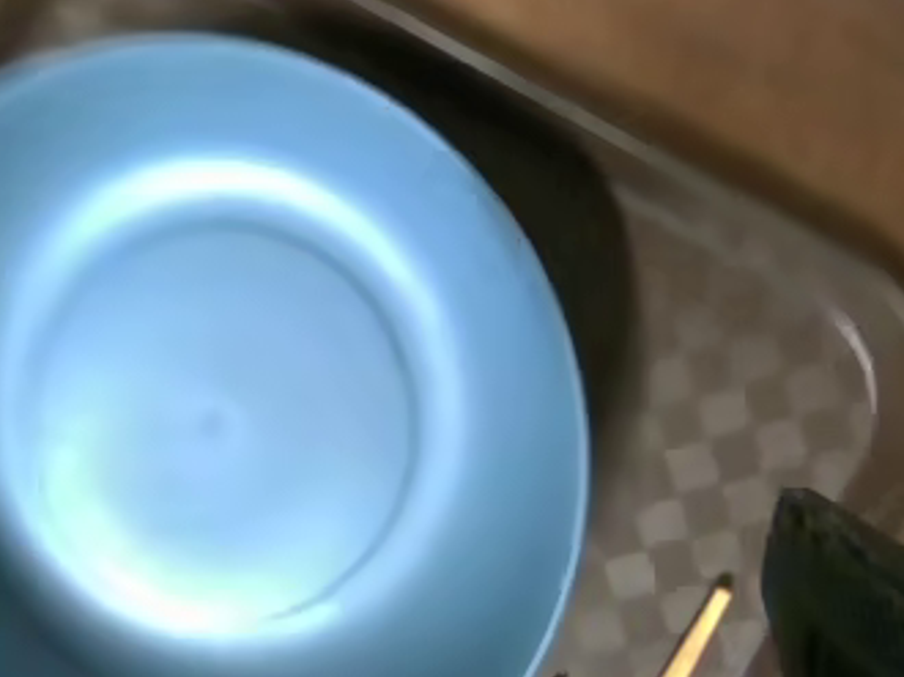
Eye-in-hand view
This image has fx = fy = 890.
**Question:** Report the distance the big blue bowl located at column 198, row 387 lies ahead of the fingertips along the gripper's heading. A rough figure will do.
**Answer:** 15 cm

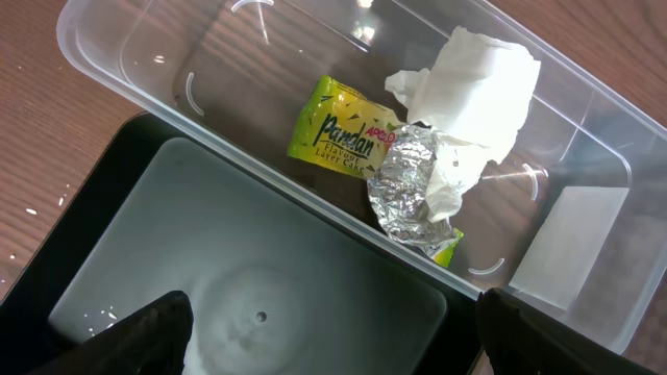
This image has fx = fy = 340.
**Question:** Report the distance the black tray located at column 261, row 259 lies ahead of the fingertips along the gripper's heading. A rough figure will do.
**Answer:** 13 cm

